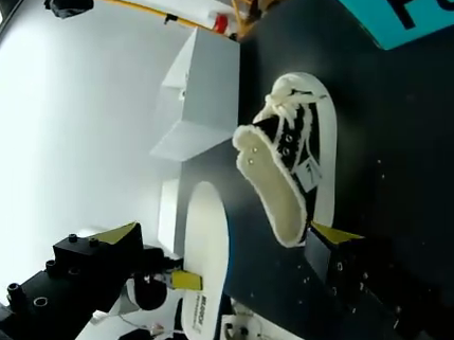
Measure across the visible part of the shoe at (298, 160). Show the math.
Physical size: about 13.4 cm
Endpoints: (236, 160), (336, 160)
Apparent size = 336 - 236 = 100 px
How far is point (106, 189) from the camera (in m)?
1.425
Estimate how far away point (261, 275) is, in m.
0.352
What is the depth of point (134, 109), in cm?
162.1
